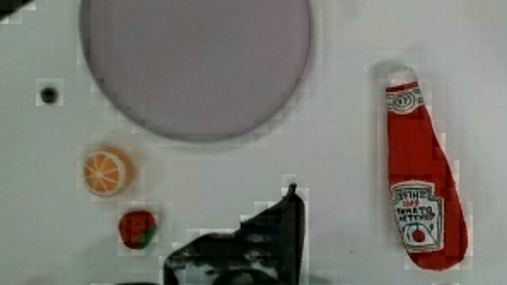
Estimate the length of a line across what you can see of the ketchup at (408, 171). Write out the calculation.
Real span ≈ 5.9 cm
Edge pixels: (389, 177), (445, 162)
Apparent span = sqrt((445 - 389)^2 + (177 - 162)^2) = 58 px
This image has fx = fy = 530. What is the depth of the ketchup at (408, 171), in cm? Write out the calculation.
Depth = focal length * real span / apparent span = 530 * 5.9 / 58 = 53.9 cm
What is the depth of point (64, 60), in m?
0.566
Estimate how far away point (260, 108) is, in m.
0.532
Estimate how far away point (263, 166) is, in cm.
56.8
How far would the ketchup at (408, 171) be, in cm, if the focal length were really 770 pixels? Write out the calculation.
Depth = focal length * real span / apparent span = 770 * 5.9 / 58 = 78.3 cm
